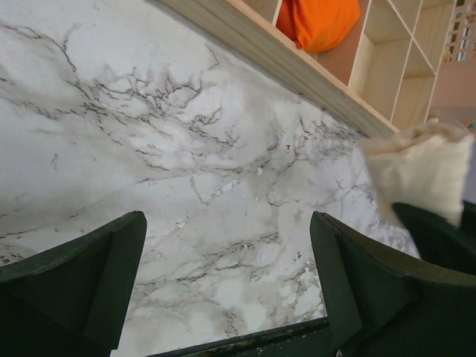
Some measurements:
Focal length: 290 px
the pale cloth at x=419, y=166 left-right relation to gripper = right
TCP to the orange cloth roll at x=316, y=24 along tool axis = 153 mm
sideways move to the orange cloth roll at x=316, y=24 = 65 mm right
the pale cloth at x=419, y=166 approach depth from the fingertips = 53 mm
